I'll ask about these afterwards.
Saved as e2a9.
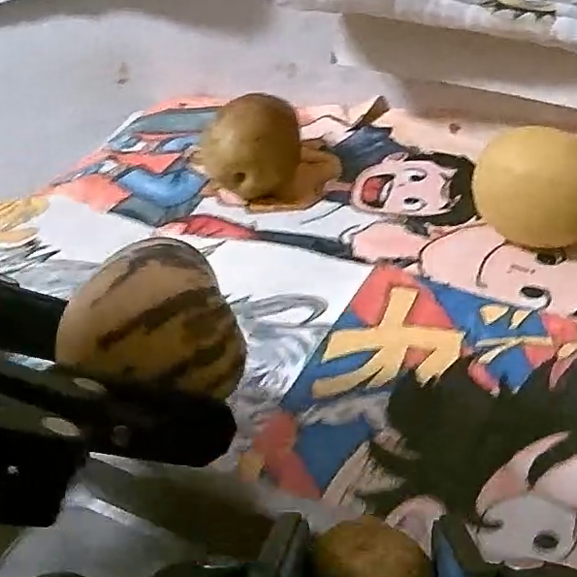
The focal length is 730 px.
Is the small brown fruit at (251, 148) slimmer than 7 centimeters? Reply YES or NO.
YES.
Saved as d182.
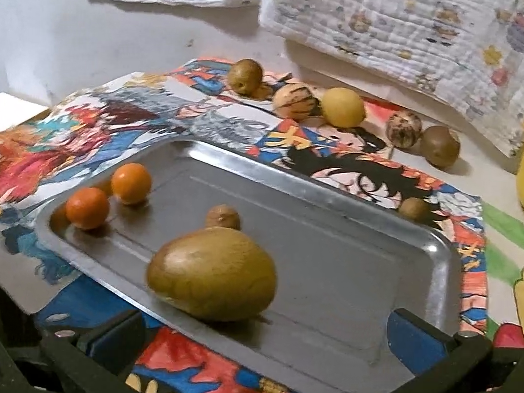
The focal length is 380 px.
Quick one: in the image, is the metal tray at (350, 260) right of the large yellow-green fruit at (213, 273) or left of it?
Right.
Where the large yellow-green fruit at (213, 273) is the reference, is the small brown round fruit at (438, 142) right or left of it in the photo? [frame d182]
Right.
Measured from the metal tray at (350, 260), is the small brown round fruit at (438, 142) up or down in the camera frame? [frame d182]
Up.
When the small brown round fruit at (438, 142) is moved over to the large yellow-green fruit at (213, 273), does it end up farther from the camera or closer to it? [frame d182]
Closer.
